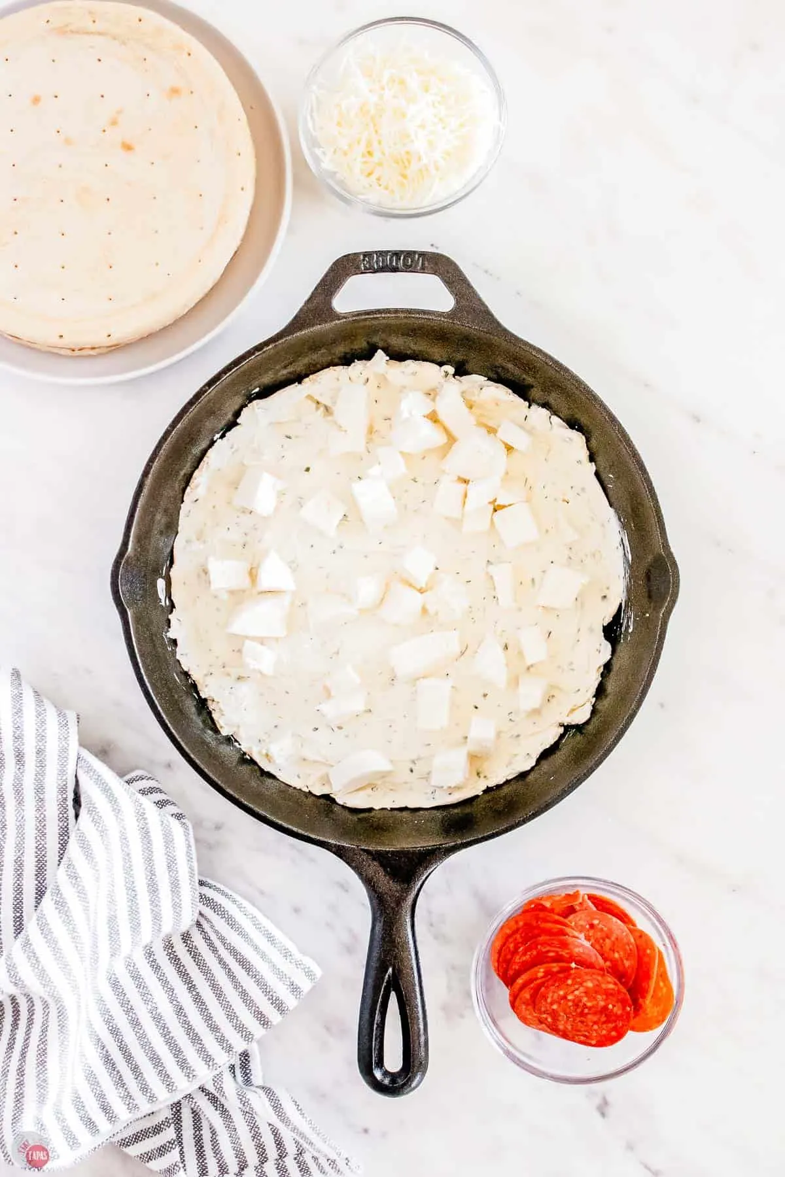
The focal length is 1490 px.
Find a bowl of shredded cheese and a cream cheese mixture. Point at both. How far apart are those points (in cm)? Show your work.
Bowl of shredded cheese: pixel (401, 118), depth ≈ 70.2 cm
Cream cheese mixture: pixel (397, 582), depth ≈ 72.2 cm
Gap in the image plane ≈ 21.8 cm
Depth gap = 72.2 − 70.2 = 2.0 cm
Distance = √(gap in the image plane² + depth gap²) = √(21.8² + 2.0²) = 21.9 cm
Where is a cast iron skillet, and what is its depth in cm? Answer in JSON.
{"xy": [312, 815], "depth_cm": 72.5}
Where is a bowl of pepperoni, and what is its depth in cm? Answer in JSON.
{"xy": [578, 981], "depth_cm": 69.9}
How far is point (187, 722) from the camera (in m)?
0.713
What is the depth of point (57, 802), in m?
0.729
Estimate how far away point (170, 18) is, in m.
0.726
